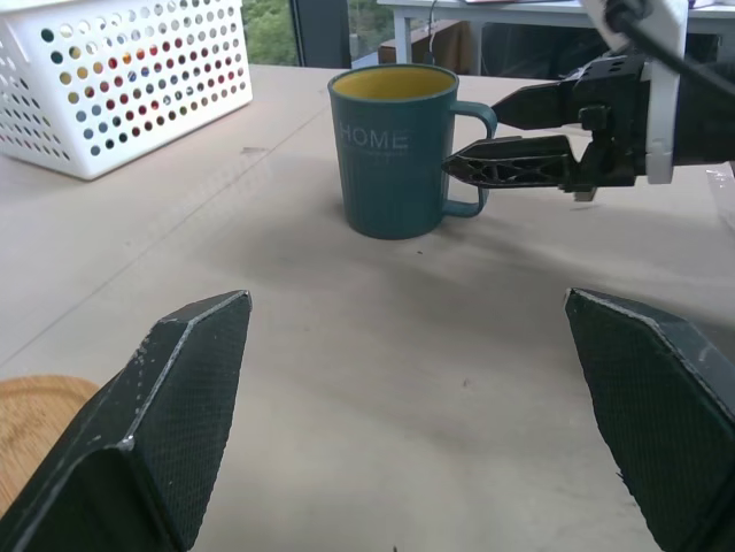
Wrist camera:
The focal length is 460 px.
Distance of the mug at (395, 148) from the lens? [centimetres] Roughly is fine. Leave out the unit.
Answer:
26
What distance separates the spot at (358, 458) from the camera? [centimetres] Roughly is fine. Leave out the unit.
Answer:
18
Need the farther of the spot at (533, 225) and the spot at (511, 354) from the camera.
Answer:
spot at (533, 225)
Where along the depth axis is the spot at (405, 493), counting from the camera? [centimetres] Roughly is fine. Leave out the unit.
Answer:
17
Please report the distance between the lens and the spot at (275, 300). [centimetres] Roughly is fine. Leave out the unit.
Answer:
26
Taking the spot at (486, 487) as the closer one, how much farther is the spot at (458, 322)? [centimetres] Roughly is fine. Leave out the unit.
Answer:
7
Tell me the distance between the spot at (533, 225) and the mug at (395, 148). [centimetres] Roughly is fine. Leave out the unit.
Answer:
11
